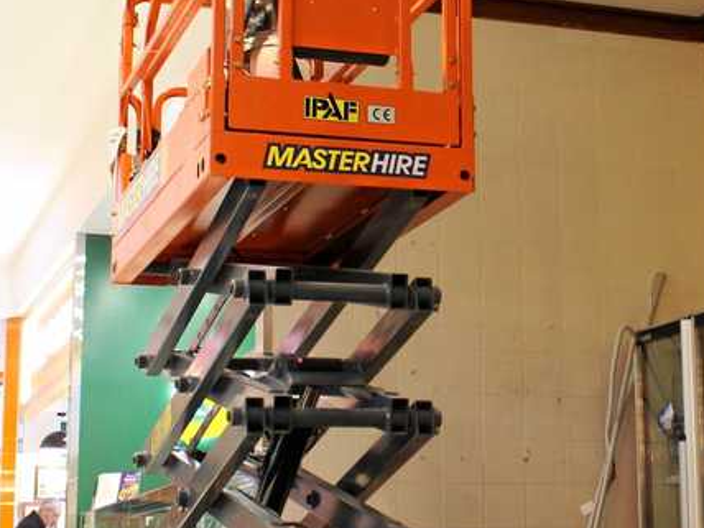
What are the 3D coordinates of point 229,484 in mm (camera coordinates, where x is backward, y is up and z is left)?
(-5690, -733, 400)

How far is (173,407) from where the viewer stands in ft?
19.6

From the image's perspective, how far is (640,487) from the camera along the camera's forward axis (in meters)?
8.31

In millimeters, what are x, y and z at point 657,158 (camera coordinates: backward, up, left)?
(-8928, 572, -1666)

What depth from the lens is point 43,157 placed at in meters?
13.8

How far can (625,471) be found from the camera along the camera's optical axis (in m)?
8.57

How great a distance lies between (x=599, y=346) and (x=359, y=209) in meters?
3.62

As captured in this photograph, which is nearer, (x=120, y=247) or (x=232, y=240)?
(x=232, y=240)

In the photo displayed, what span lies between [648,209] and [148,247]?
3.90 m

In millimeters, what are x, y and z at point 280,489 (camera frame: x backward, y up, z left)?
(-5661, -749, 230)

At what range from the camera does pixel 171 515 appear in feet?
19.5

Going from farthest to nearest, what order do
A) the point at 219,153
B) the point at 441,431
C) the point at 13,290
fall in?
the point at 13,290 > the point at 441,431 > the point at 219,153

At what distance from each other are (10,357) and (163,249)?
13.3 meters

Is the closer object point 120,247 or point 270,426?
point 270,426

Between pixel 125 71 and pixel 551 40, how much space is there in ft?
9.83

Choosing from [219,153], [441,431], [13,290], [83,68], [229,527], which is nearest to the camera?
[219,153]

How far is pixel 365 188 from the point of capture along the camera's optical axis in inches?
197

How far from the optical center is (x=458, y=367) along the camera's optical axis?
8463 millimetres

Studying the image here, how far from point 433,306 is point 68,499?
8.06 meters

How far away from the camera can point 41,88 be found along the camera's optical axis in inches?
466

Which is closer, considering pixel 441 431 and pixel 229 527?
pixel 229 527

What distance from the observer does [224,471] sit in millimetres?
5517

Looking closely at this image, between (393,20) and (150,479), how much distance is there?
277 inches
